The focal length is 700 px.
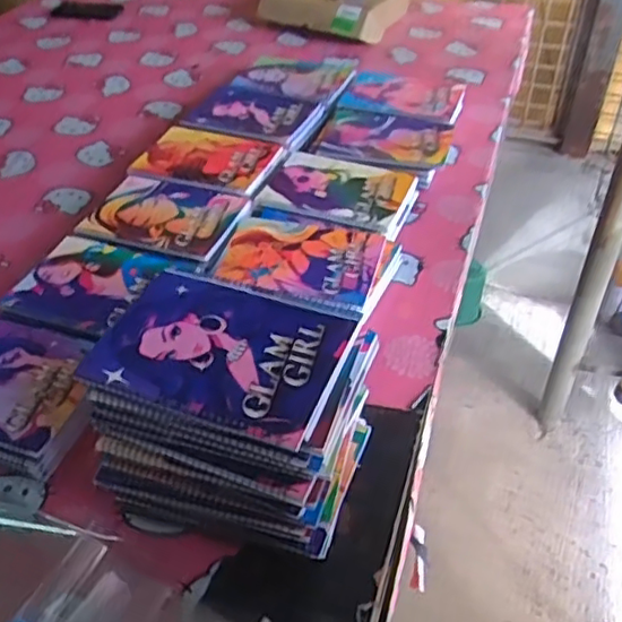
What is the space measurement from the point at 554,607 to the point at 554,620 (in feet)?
0.099

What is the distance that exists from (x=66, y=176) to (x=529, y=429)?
4.592 ft

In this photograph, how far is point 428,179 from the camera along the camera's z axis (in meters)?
1.083

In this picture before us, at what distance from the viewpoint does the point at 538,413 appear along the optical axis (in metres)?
1.980

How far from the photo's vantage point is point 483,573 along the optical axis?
1.576 meters

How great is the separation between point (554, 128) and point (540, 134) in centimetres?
5.3

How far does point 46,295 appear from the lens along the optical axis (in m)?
0.841

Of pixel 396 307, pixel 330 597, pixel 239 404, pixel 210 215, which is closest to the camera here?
pixel 239 404

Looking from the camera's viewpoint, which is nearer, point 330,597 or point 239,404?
point 239,404

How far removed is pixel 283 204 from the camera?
0.997 metres

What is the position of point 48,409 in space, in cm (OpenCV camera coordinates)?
(-27.0, 10.2, 71.2)

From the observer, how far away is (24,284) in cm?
86.1

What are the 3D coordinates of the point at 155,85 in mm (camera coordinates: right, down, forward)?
(-321, -466, 1420)

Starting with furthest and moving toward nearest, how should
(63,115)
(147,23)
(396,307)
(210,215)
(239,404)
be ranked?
(147,23) → (63,115) → (210,215) → (396,307) → (239,404)

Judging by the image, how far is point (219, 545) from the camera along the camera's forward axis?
2.085 feet

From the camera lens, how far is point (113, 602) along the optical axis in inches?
23.90

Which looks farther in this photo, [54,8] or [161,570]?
[54,8]

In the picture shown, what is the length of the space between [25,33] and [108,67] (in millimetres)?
279

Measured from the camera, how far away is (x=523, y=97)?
2.110 m

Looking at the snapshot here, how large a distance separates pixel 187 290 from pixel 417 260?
1.348ft

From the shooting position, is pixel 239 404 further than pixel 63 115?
No

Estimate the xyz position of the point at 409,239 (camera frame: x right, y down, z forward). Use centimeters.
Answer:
(14.0, -10.2, 98.4)

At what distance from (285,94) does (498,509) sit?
1.117 metres
